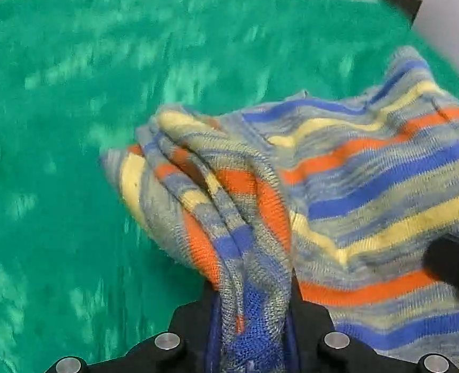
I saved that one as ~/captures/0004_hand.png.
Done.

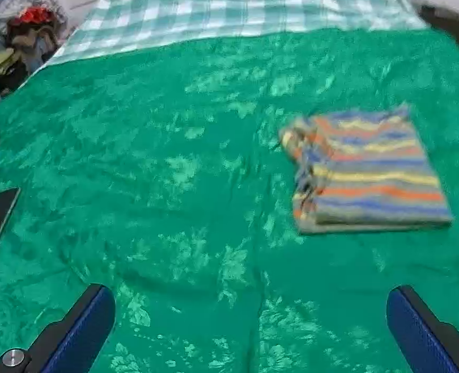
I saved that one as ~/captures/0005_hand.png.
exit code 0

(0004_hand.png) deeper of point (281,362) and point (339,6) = point (339,6)
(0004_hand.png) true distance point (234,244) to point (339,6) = 85.0 cm
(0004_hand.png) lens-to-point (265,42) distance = 51.7 cm
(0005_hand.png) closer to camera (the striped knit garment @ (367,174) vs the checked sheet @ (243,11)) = the striped knit garment
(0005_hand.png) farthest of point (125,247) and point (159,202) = point (159,202)
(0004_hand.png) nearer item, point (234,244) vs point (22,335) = point (234,244)
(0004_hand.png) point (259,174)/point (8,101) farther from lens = point (8,101)
